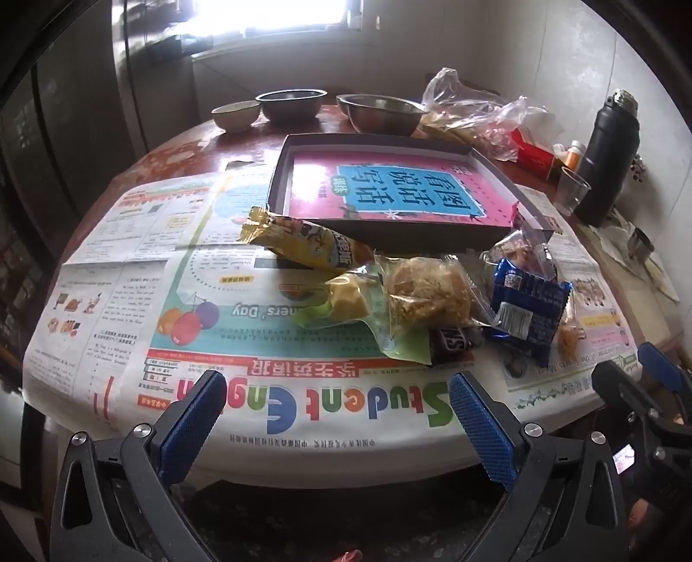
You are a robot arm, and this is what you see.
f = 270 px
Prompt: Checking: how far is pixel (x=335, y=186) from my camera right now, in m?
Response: 0.290 m.

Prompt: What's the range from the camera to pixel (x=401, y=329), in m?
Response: 0.161 m.

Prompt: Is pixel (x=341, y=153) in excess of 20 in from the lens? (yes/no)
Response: No.

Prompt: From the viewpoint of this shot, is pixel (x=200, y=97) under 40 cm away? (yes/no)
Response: No.

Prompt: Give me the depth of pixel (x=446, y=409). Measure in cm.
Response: 15.1 cm.

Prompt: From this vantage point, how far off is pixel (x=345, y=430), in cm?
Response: 14.3 cm.

